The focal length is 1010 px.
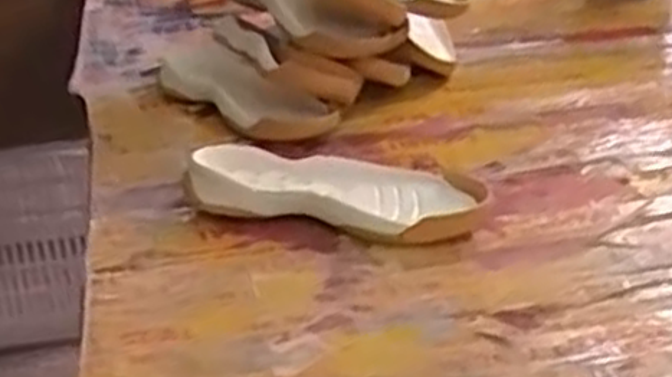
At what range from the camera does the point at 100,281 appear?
76.6 cm

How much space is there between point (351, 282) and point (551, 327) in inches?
5.87

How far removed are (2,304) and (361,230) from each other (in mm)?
1333

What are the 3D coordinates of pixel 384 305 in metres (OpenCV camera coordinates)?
(0.035, 0.083, 0.714)

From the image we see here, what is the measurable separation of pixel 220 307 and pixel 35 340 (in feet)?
4.449

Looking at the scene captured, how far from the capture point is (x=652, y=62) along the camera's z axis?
1.160 m

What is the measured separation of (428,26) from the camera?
1.132 meters

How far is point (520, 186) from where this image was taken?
2.915 feet

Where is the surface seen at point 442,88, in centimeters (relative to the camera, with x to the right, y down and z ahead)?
(11.5, -10.7, 108.8)

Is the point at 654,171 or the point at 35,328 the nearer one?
the point at 654,171

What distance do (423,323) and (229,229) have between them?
20.4cm

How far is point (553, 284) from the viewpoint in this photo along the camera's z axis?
2.414ft

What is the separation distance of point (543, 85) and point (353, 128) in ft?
0.777

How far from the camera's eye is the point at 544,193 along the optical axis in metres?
0.865

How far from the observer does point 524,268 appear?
2.489 ft

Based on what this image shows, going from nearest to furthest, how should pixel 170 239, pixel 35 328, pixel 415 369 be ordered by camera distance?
pixel 415 369, pixel 170 239, pixel 35 328

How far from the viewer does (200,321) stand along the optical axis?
2.309ft

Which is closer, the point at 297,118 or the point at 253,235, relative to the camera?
the point at 253,235

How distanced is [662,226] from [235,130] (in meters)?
0.412

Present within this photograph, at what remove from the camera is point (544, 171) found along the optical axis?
0.911 meters

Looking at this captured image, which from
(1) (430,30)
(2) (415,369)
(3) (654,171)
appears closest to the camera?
(2) (415,369)

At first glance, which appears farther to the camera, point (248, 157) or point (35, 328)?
point (35, 328)

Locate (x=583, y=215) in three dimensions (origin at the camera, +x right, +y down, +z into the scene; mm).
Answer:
(205, 22, 829)
